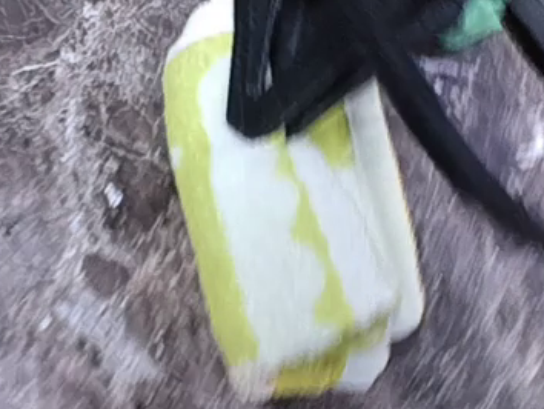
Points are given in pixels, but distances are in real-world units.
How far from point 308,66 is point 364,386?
0.117 metres

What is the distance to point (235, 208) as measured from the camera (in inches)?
6.30

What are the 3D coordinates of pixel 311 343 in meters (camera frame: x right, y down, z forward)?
(0.012, 0.041, 0.151)

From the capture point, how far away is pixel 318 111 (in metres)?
0.167

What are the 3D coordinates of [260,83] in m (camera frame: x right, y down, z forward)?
(-0.004, -0.039, 0.165)

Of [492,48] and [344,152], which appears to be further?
[492,48]

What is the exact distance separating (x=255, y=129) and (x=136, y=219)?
0.180 ft

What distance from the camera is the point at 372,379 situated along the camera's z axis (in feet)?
0.616

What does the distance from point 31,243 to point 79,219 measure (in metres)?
0.019

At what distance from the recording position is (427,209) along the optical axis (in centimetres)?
22.8

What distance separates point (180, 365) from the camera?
171 millimetres

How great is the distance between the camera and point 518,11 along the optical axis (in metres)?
0.113

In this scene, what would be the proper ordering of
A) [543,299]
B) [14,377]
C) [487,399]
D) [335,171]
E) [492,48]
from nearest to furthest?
1. [14,377]
2. [335,171]
3. [487,399]
4. [543,299]
5. [492,48]

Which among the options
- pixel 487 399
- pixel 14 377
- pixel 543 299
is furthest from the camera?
pixel 543 299

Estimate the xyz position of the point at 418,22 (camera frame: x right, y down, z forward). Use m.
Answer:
(0.042, -0.052, 0.140)

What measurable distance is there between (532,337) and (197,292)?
159 mm

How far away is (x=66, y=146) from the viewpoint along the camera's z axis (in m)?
0.184

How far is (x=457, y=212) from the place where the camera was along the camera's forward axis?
0.765 ft

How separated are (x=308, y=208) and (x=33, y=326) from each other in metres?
0.099

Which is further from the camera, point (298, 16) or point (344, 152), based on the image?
point (344, 152)

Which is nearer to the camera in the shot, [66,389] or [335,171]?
[66,389]

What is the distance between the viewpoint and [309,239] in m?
0.162
